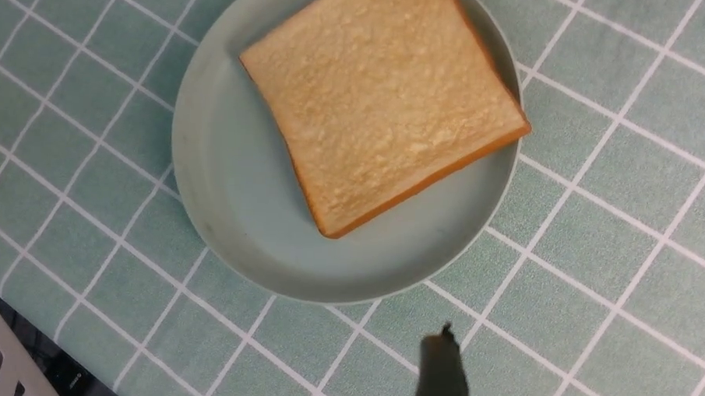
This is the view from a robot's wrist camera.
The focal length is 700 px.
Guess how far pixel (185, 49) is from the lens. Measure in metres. About 0.421 m
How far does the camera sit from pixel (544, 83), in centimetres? About 36.9 cm
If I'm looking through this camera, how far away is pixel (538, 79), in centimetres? About 37.0 cm
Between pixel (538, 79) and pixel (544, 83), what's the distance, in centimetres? About 0.4 cm
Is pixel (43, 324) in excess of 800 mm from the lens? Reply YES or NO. NO
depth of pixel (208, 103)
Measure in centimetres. About 39.8 cm
